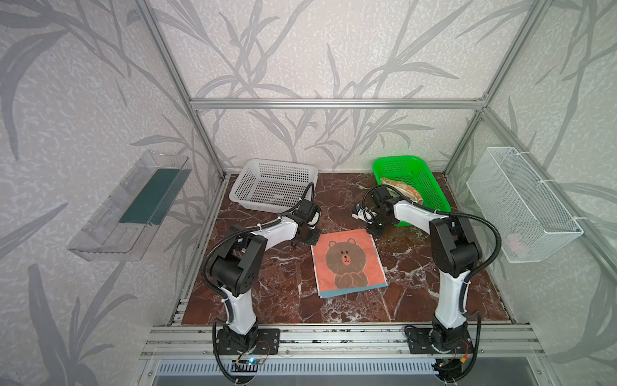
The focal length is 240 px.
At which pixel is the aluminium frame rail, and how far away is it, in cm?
(195, 103), 95.9 cm
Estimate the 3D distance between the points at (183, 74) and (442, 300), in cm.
114.4
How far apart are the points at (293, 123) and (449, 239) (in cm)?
79.4
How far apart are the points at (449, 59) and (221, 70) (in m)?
0.84
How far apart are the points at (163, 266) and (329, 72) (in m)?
0.93
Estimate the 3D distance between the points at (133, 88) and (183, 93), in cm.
21.2
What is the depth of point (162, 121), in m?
0.84
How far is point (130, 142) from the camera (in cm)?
70.2
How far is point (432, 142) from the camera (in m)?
1.15
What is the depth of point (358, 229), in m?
1.02
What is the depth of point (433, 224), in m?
0.56
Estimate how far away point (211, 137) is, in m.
1.10
